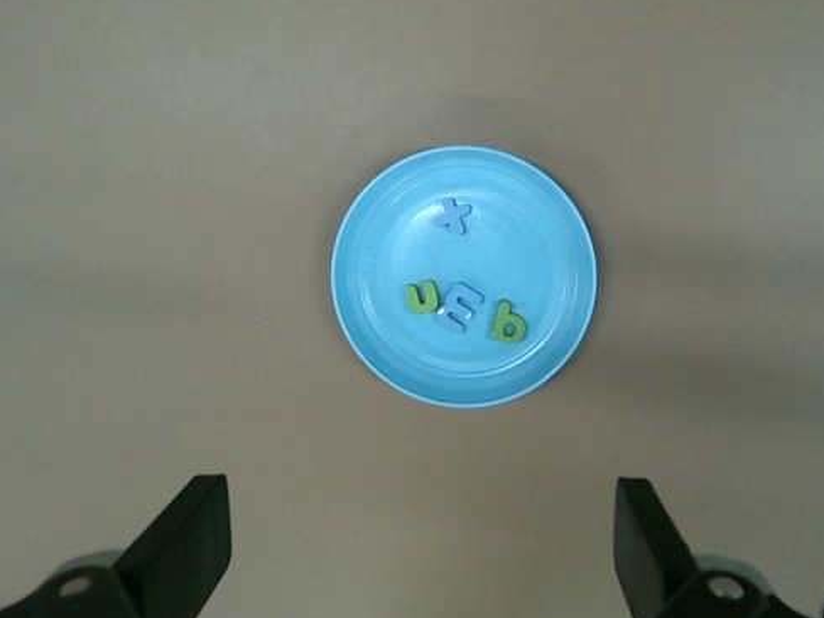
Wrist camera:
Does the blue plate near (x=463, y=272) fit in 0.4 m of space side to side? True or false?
true
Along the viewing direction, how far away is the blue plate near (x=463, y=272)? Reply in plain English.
I'd estimate 0.512 m.
